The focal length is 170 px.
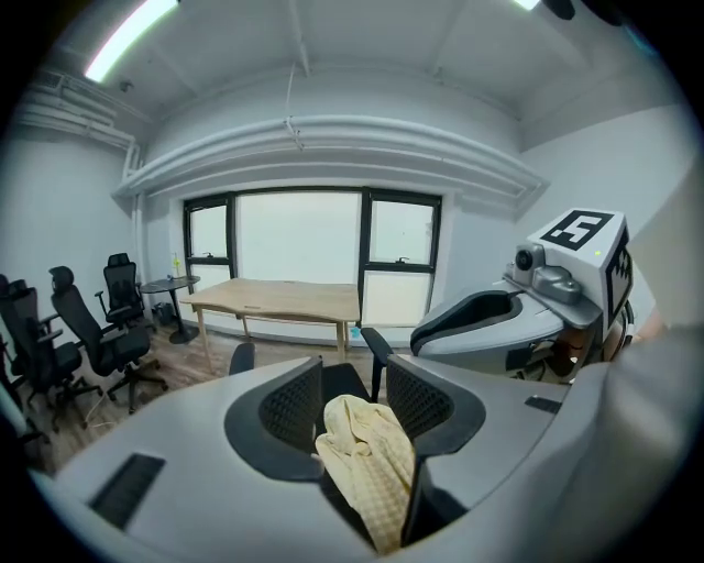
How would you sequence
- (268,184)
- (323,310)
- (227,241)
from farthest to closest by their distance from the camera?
(227,241)
(268,184)
(323,310)

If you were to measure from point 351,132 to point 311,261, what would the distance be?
150.0 centimetres

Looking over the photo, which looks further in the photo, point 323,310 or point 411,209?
point 411,209

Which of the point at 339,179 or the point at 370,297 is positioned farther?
the point at 370,297

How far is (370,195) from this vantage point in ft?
6.182

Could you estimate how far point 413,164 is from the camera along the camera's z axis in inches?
59.68

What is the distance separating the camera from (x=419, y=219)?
201.1 cm

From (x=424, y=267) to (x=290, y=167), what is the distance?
79.83 inches

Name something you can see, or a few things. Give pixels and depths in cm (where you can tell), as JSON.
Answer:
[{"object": "wooden table", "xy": [275, 296], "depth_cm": 132.2}, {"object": "window", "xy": [296, 238]}]

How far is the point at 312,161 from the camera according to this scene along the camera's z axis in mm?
1508

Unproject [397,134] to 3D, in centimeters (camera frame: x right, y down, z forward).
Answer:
(35.0, -115.4, 106.1)

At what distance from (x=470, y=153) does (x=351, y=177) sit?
1182 millimetres

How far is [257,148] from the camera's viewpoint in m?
1.230

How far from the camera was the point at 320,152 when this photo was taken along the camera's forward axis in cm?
146.6

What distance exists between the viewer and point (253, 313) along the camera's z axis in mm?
1012

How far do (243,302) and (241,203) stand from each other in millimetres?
1635

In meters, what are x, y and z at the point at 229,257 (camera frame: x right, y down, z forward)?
(-1.762, -0.293, 2.023)

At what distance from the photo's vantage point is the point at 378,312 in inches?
89.89
